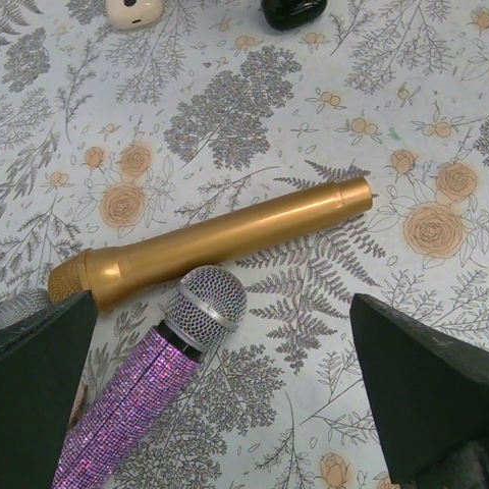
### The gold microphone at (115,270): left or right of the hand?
Left

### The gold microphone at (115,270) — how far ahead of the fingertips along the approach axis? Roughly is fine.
4 in

